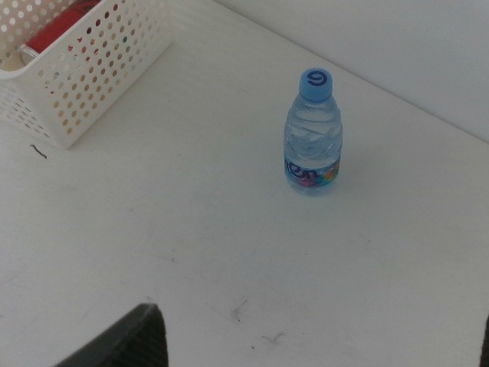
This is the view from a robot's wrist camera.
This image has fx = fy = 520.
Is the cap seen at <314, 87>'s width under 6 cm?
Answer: Yes
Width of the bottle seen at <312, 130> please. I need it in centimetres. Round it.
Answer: 6 cm
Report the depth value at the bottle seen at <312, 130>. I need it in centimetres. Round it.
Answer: 54 cm
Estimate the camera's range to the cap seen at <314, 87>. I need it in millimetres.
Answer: 499 mm
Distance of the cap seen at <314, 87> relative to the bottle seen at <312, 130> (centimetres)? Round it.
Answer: 5 cm
